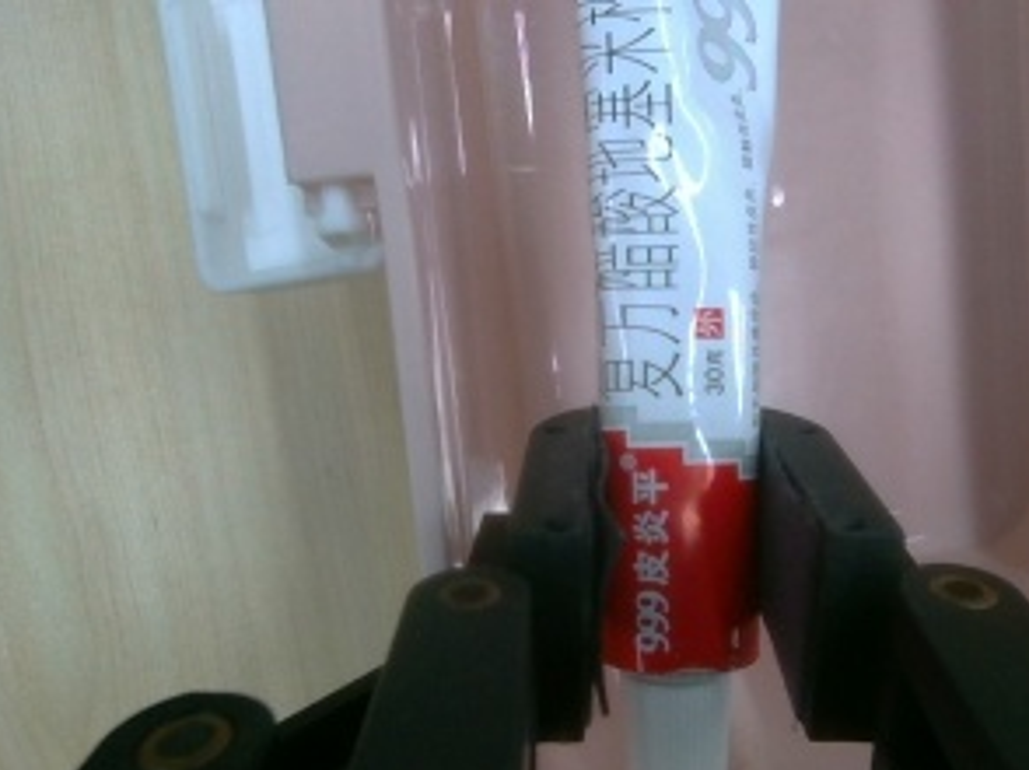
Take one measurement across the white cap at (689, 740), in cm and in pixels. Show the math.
True size ≈ 1.2 cm
Edge pixels: (631, 740), (729, 740)
Apparent size = 729 - 631 = 98 px
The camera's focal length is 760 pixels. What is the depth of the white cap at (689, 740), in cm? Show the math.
Distance = focal length × true size / apparent size = 760 × 1.2 / 98 = 9.3 cm
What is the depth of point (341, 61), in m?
0.071
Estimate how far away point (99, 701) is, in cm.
20.7
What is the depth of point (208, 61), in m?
0.094
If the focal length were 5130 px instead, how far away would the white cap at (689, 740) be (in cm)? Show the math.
Distance = focal length × true size / apparent size = 5130 × 1.2 / 98 = 62.8 cm
